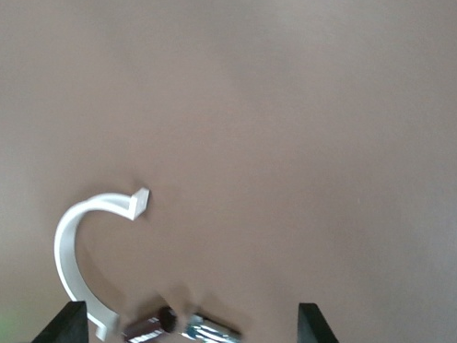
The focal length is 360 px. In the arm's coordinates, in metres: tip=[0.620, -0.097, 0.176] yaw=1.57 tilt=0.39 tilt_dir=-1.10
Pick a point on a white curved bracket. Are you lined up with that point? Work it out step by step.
White curved bracket: at (129, 206)
Where the gripper would land: (271, 205)
Offset right in the picture ≈ -0.142 m
Offset up in the picture ≈ -0.009 m
Picture right, in the arm's axes = (cos(yaw), sin(yaw)) = (cos(1.57), sin(1.57)) = (0.001, 1.000)
Picture up, in the arm's axes = (-sin(yaw), cos(yaw)) = (-1.000, 0.001)
Move = offset right × picture right + offset up × picture up = -0.142 × (0.001, 1.000) + (-0.009) × (-1.000, 0.001) = (0.009, -0.142) m
Goal = tip + move = (0.620, -0.097) + (0.009, -0.142) = (0.629, -0.239) m
Distance to move = √(0.009² + (-0.142)²) = 0.142 m
Lined up (within 0.02 m)? 0.142 ≥ 0.02, so no
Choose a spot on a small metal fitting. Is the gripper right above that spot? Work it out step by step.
Small metal fitting: at (216, 337)
Where the gripper would land: (271, 205)
Offset right in the picture ≈ -0.052 m
Offset up in the picture ≈ -0.147 m
Picture right, in the arm's axes = (cos(yaw), sin(yaw)) = (cos(1.57), sin(1.57)) = (0.001, 1.000)
Picture up, in the arm's axes = (-sin(yaw), cos(yaw)) = (-1.000, 0.001)
Move = offset right × picture right + offset up × picture up = -0.052 × (0.001, 1.000) + (-0.147) × (-1.000, 0.001) = (0.147, -0.052) m
Goal = tip + move = (0.620, -0.097) + (0.147, -0.052) = (0.767, -0.149) m
Distance to move = √(0.147² + (-0.052)²) = 0.156 m
Lined up (within 0.02 m)? 0.156 ≥ 0.02, so no
